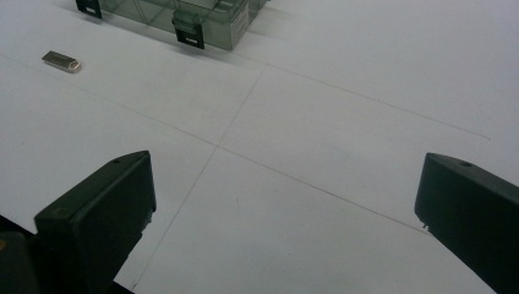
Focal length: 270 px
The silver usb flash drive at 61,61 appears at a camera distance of 0.244 m.
